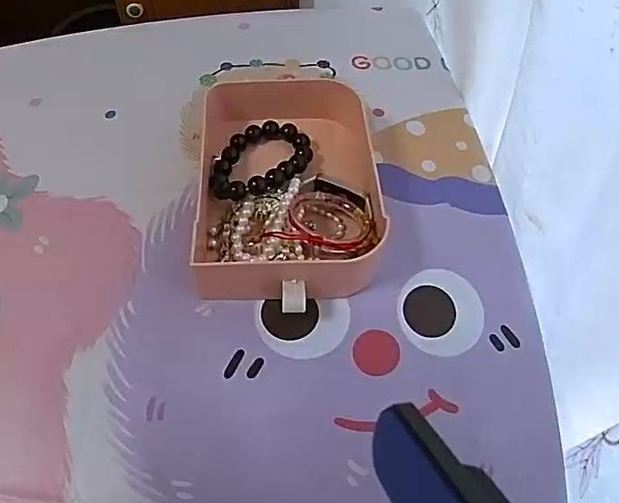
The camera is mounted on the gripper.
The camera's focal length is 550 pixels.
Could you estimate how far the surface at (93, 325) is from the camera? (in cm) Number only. 37
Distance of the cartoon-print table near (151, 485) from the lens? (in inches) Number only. 12
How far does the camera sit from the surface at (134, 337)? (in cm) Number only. 36
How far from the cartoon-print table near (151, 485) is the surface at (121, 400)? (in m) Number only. 0.06
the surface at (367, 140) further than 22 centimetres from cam Yes
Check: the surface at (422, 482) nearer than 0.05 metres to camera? No
